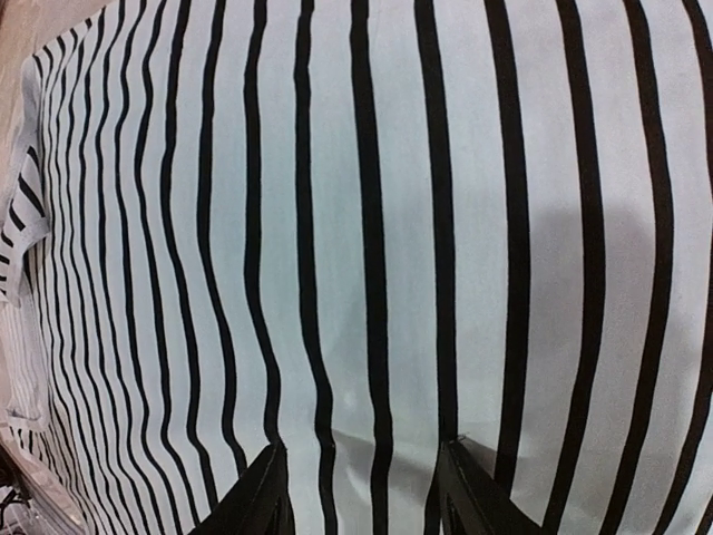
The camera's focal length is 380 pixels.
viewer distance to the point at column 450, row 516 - 3.1in.
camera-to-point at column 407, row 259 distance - 3.6in.
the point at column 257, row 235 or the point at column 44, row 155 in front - The point at column 257, row 235.
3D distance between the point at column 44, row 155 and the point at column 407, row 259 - 9.7in.
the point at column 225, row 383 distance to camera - 4.9in.
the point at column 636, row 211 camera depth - 2.7in.
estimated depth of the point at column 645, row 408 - 2.7in.
